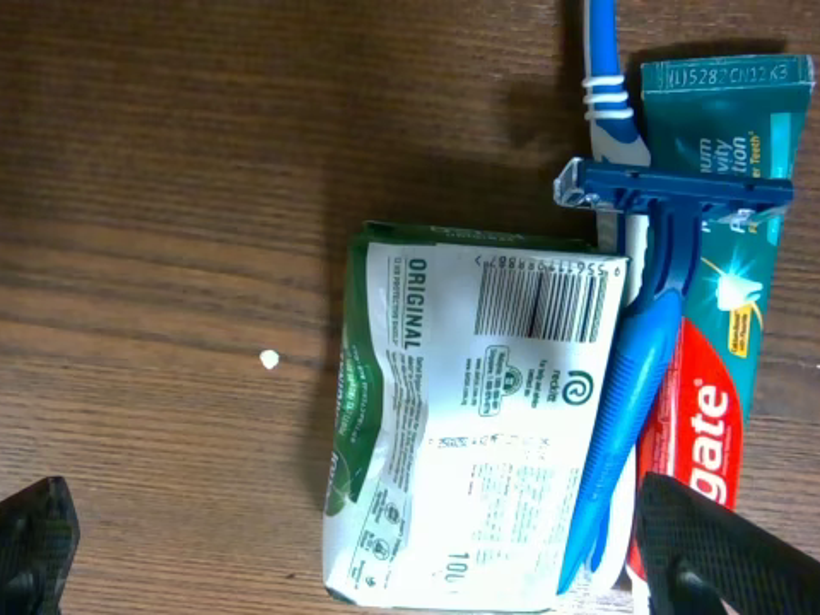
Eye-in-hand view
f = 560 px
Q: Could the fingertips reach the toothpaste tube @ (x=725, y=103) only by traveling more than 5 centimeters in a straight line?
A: yes
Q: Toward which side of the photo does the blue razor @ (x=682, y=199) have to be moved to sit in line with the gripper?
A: left
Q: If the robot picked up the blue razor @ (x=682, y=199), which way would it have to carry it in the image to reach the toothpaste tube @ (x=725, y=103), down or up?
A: up
